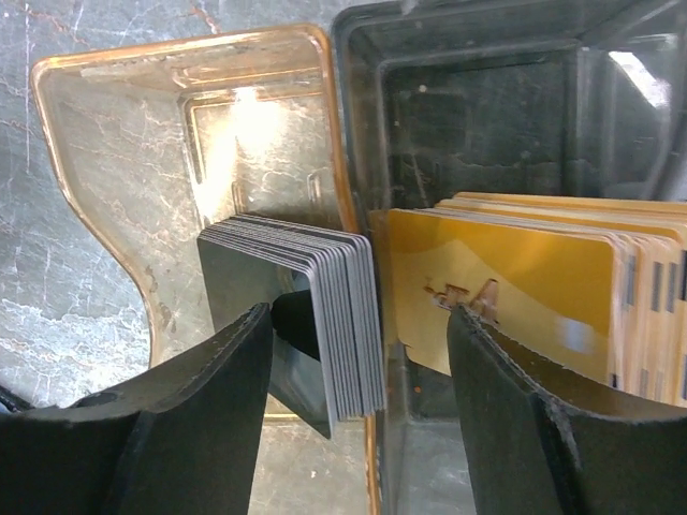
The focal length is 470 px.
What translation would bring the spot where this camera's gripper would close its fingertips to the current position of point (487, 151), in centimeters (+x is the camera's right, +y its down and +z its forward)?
(4.8, -5.7, 2.1)

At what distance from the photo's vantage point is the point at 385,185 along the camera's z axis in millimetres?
180

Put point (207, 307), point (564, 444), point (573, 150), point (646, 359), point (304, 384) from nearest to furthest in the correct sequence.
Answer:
point (564, 444), point (646, 359), point (304, 384), point (573, 150), point (207, 307)

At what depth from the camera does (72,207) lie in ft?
0.678

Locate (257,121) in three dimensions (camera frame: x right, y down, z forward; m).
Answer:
(-0.033, -0.053, 0.183)

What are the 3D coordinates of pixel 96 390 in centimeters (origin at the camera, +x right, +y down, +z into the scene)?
(-12.2, 6.6, 23.4)

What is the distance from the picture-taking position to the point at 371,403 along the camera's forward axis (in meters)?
0.137

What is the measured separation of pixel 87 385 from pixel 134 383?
17.7cm

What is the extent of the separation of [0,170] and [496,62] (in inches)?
8.32

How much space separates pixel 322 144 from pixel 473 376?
0.352 feet

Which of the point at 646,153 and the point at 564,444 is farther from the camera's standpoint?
the point at 646,153

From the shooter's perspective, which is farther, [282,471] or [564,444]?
[282,471]

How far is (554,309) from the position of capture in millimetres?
121

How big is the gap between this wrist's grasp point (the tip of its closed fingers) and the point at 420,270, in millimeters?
29

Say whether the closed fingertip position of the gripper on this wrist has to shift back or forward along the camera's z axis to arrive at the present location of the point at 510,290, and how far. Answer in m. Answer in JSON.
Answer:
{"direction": "back", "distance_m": 0.018}

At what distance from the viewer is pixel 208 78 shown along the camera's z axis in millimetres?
179

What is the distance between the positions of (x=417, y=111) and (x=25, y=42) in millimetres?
158

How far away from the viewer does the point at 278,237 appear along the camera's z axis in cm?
15.2

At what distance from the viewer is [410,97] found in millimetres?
169

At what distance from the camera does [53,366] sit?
9.23 inches

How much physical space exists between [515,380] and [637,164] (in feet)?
0.400

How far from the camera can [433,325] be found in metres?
0.165

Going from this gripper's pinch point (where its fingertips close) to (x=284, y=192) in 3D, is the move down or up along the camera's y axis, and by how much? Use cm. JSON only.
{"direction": "up", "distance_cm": 4.3}

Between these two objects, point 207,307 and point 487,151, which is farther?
point 207,307

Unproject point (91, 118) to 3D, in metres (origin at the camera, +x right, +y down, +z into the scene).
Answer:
(-0.103, -0.057, 0.194)

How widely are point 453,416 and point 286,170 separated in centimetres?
12.9

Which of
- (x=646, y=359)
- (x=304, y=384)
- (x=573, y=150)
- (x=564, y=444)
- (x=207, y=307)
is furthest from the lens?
(x=207, y=307)
